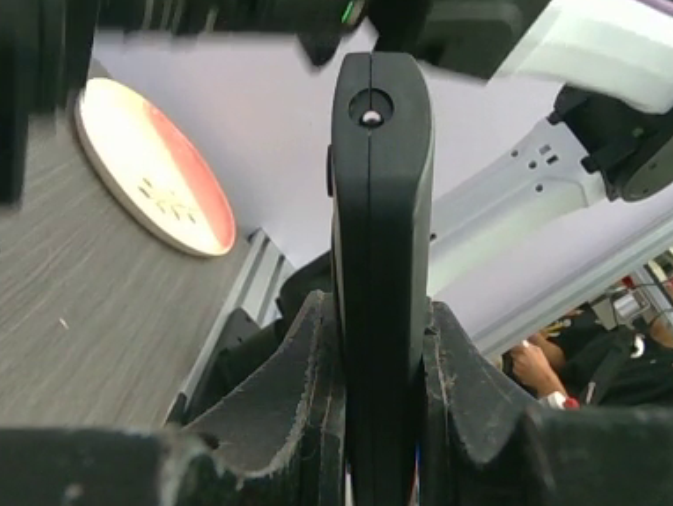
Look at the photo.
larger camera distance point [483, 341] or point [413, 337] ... Point [483, 341].
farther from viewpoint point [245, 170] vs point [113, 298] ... Point [245, 170].
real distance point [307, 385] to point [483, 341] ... 80.8 centimeters.
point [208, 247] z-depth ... 68.8 centimeters.
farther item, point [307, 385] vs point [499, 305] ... Point [499, 305].
